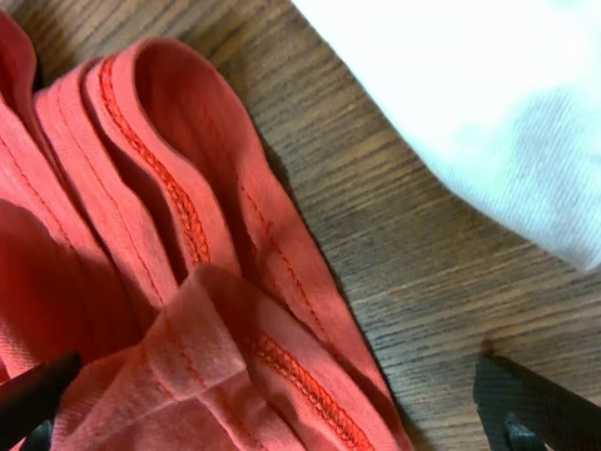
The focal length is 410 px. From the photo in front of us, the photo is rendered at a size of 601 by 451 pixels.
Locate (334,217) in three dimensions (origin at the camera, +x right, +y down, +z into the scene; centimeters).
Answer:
(0.8, -0.2, 9.9)

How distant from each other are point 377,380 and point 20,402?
8.0cm

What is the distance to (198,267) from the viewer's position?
9.5 cm

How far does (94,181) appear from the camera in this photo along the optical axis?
101mm

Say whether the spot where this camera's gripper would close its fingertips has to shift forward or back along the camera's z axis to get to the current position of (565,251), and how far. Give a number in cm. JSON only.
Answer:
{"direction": "back", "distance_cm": 2.5}

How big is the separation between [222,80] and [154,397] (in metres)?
0.070

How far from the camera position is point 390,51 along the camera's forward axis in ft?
0.249

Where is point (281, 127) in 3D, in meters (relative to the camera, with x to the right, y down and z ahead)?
(-0.005, -0.023, 0.096)

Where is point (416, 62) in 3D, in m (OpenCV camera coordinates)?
(0.021, -0.030, 0.074)

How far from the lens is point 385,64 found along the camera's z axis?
0.077 meters

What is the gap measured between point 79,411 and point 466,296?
0.293 ft

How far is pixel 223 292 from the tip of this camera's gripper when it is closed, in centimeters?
2.5

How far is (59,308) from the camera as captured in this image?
11.3 cm

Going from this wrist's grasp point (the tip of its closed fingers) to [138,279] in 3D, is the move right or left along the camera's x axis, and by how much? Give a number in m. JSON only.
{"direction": "left", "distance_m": 0.042}

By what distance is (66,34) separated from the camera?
0.105 metres

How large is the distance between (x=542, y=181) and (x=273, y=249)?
0.196 feet

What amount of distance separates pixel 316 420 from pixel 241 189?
0.065 metres

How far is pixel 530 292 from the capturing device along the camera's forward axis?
0.301 feet

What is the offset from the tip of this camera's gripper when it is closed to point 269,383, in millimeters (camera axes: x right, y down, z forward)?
(-5, 8, 13)

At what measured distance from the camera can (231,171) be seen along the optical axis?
9.9 cm

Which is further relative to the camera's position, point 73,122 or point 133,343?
point 133,343

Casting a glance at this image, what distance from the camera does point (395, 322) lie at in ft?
0.339

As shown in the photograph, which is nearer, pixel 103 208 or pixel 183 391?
pixel 183 391

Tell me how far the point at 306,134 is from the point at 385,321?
51mm

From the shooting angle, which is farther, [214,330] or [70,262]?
[70,262]
